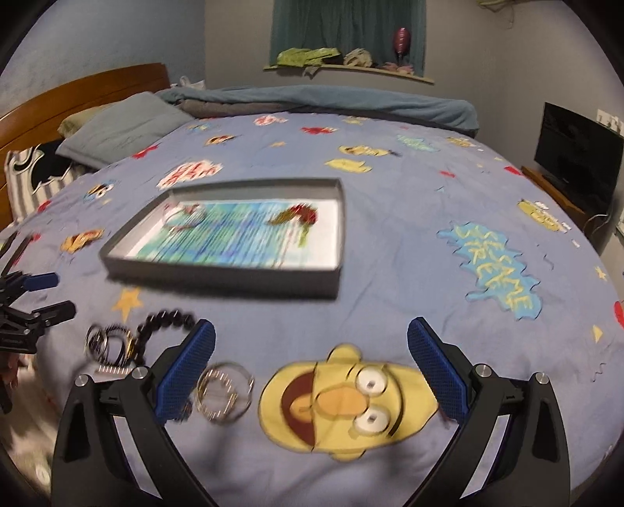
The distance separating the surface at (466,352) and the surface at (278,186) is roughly 0.31 m.
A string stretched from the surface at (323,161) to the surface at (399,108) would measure 0.80 m.
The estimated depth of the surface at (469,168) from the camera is 0.50 m.
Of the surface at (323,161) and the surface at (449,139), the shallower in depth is the surface at (323,161).
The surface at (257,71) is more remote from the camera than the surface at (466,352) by 1.64 m.
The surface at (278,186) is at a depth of 0.34 m.
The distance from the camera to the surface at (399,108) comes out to 0.95 m.
